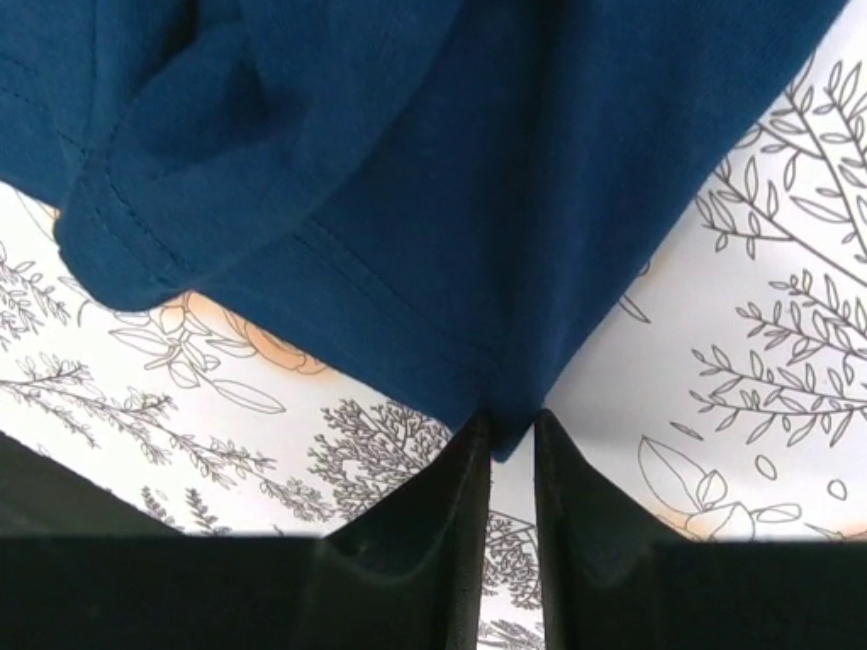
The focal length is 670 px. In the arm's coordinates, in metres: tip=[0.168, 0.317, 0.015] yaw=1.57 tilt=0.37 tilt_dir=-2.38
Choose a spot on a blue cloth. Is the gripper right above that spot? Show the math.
Blue cloth: pixel (413, 141)
Where the gripper would land: (511, 422)
Error right in the picture ≈ -0.014 m
Error up in the picture ≈ 0.065 m
Picture right, in the arm's axes = (cos(yaw), sin(yaw)) = (cos(1.57), sin(1.57)) = (0.001, 1.000)
Picture up, in the arm's axes = (-sin(yaw), cos(yaw)) = (-1.000, 0.001)
Move = error right × picture right + error up × picture up = -0.014 × (0.001, 1.000) + 0.065 × (-1.000, 0.001) = (-0.065, -0.014) m
New position = tip + move = (0.168, 0.317) + (-0.065, -0.014) = (0.103, 0.303) m
Distance to move = √((-0.065)² + (-0.014)²) = 0.066 m
Lined up (within 0.02 m)? 0.066 ≥ 0.02, so no
